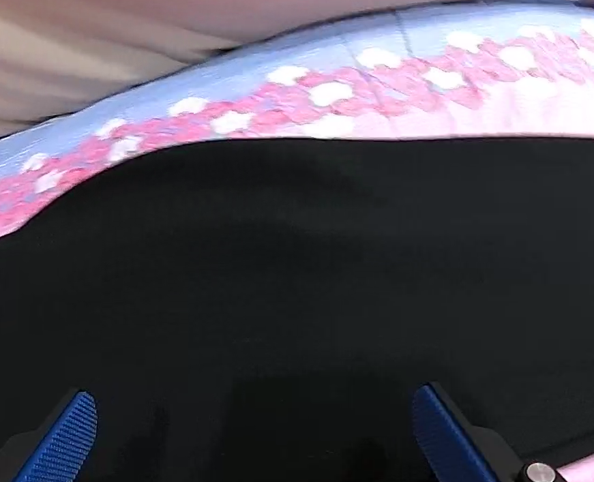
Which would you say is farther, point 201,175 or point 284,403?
point 201,175

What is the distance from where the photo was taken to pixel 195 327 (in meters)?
0.192

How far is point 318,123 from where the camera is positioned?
0.327 m

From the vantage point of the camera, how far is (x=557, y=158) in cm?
21.6

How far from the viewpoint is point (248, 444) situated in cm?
15.0

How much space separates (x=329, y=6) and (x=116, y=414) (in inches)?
16.82

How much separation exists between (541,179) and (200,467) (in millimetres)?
226

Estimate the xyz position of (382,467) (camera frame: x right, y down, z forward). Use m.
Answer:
(0.033, 0.081, 0.134)

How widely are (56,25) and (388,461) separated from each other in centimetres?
49.2

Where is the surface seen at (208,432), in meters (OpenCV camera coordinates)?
(-0.035, 0.079, 0.157)

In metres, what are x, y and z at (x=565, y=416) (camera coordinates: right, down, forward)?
(0.111, 0.067, 0.133)

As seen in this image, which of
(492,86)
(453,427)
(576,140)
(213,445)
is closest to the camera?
(453,427)

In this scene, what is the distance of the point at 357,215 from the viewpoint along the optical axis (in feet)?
0.711

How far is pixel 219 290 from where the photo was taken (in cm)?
20.4

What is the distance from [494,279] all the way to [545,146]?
111mm

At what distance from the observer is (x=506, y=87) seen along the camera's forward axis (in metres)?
0.316

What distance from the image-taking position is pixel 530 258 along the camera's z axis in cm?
18.1

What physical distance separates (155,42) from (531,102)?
0.385m

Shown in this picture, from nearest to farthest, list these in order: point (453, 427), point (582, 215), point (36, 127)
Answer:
1. point (453, 427)
2. point (582, 215)
3. point (36, 127)

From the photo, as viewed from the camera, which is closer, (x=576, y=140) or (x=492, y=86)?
(x=576, y=140)

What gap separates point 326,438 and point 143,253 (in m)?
0.146

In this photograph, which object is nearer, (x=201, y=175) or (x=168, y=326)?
(x=168, y=326)

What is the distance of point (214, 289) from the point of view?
20.4 cm
